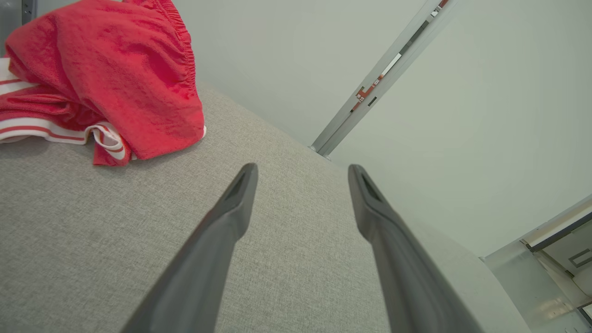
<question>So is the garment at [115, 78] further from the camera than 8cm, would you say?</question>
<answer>yes</answer>
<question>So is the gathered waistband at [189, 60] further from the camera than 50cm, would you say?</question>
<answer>no</answer>
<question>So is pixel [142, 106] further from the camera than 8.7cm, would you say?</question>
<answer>yes</answer>
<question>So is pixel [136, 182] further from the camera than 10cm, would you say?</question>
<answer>yes</answer>
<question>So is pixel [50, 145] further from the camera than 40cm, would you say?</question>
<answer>no</answer>
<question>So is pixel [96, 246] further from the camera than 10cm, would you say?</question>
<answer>yes</answer>
